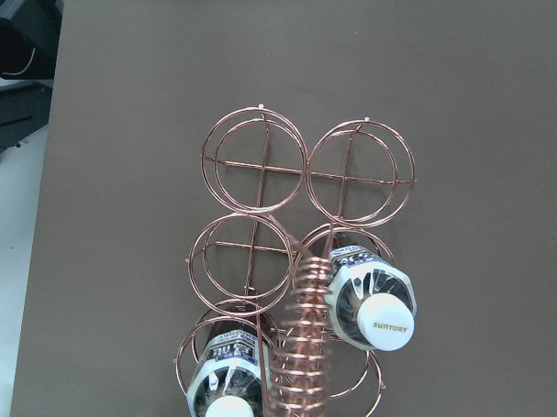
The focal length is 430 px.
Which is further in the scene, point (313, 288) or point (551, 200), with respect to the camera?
point (551, 200)

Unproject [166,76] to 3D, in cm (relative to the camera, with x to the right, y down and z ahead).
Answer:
(-11.7, -13.9, 44.9)

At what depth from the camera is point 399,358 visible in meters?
0.451

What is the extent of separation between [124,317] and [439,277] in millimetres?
338

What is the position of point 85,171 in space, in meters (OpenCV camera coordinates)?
(-0.205, -0.039, 0.455)

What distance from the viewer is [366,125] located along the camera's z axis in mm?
445

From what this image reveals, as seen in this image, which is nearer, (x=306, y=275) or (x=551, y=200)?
(x=306, y=275)

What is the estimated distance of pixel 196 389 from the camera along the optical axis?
0.291 meters

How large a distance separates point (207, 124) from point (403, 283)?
0.879ft

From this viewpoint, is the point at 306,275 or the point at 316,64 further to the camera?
the point at 316,64

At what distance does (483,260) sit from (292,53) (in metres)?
0.293

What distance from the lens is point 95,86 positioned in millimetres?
451

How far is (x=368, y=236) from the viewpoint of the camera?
438 mm

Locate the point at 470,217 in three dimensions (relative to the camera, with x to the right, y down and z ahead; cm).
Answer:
(19.9, 1.0, 44.5)

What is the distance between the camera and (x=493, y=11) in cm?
43.7

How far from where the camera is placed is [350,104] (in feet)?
1.458

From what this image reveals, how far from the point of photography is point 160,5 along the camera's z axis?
0.447 metres

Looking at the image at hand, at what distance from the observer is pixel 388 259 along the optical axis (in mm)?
447

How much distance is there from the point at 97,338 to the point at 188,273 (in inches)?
4.85

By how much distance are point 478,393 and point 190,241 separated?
0.346m

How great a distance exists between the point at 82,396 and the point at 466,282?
43.2cm
